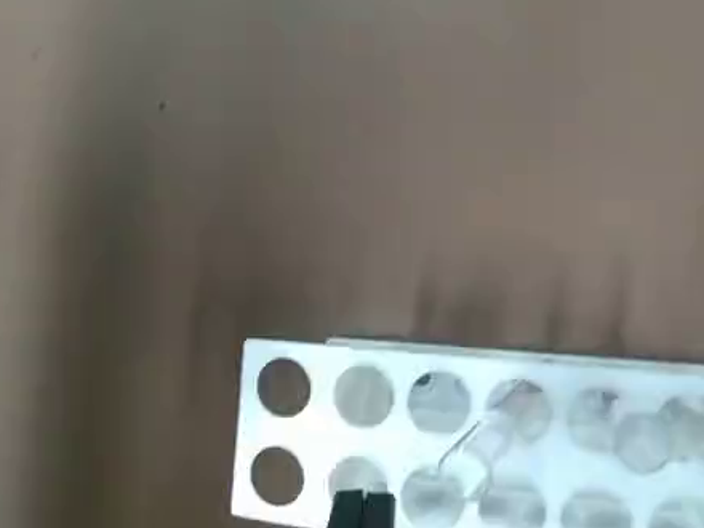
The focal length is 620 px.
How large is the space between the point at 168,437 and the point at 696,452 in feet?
0.912

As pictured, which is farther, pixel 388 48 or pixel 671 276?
pixel 388 48

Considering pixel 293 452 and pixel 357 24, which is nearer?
pixel 293 452

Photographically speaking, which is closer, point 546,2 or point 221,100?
point 546,2

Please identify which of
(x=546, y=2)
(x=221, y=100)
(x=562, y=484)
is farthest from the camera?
(x=221, y=100)

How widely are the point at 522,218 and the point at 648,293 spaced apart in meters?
0.071

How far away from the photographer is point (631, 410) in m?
0.197

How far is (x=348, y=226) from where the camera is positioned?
338mm

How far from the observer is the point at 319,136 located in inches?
13.76

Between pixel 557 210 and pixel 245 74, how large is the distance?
194 mm

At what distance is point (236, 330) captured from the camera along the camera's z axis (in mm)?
352

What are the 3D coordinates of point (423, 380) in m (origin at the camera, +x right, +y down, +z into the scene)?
(0.026, 0.043, 0.226)

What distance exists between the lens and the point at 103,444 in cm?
37.2

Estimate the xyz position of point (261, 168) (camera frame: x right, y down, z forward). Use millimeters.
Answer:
(-50, -53, 359)

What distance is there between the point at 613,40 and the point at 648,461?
0.690 feet

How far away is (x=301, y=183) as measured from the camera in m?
0.350

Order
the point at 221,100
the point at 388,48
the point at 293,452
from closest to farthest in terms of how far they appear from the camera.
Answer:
the point at 293,452
the point at 388,48
the point at 221,100

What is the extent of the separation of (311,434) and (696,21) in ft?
0.864

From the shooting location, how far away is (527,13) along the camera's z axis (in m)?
0.319

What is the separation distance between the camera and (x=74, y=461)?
1.239 feet

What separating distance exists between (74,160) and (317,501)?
278mm

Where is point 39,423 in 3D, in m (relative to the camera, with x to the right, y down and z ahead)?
(-0.191, 0.098, 0.389)

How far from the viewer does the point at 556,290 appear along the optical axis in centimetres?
29.8
